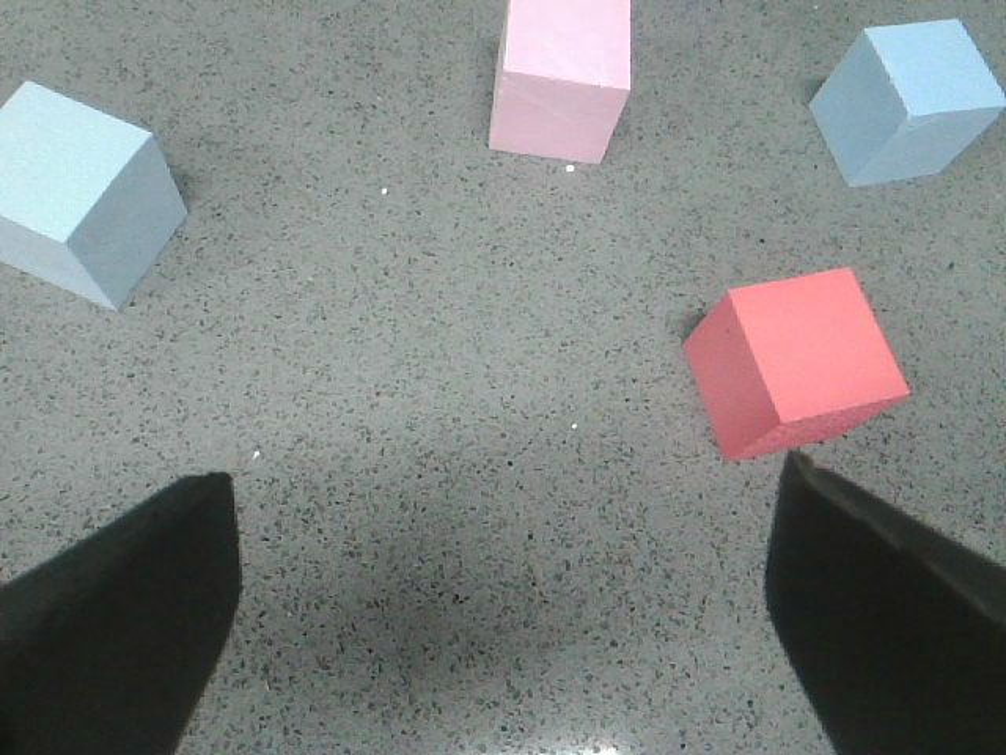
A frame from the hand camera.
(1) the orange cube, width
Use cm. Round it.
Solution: A gripper closing on the orange cube needs an opening of about 8 cm.
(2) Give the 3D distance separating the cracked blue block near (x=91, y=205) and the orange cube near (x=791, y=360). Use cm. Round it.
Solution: The 3D distance between the cracked blue block near (x=91, y=205) and the orange cube near (x=791, y=360) comes to 29 cm.
